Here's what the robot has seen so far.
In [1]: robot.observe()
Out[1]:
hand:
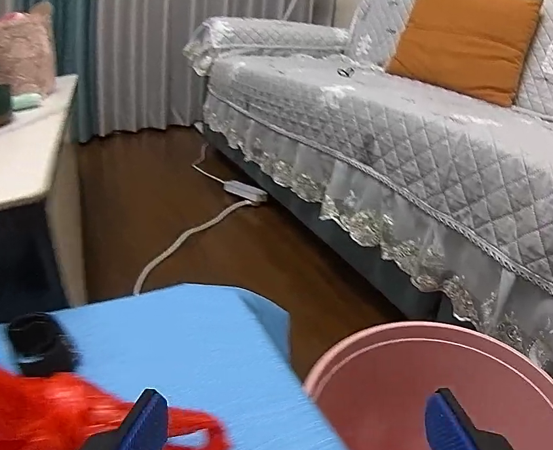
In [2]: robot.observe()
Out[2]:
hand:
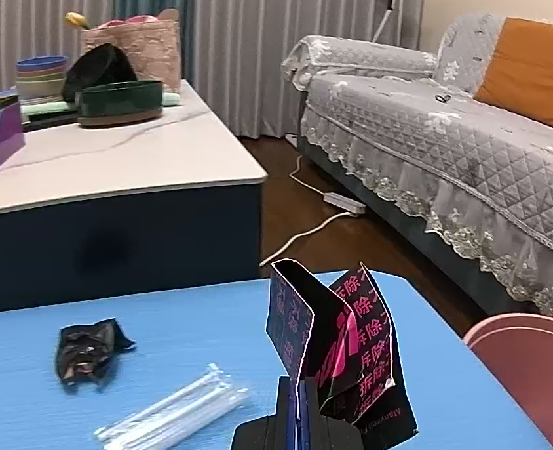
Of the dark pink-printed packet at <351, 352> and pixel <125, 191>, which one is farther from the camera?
pixel <125, 191>

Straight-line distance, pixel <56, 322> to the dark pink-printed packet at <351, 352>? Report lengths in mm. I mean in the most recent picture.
282

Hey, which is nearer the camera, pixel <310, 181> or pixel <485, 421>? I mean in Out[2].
pixel <485, 421>

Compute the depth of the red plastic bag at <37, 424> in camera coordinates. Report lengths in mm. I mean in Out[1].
137

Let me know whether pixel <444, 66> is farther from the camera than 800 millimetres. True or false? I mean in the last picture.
true

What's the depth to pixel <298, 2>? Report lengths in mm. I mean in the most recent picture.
2014

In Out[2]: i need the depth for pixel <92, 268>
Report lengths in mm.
330

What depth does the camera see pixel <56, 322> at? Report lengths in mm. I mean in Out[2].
307

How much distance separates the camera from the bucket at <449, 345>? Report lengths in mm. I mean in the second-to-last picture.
353

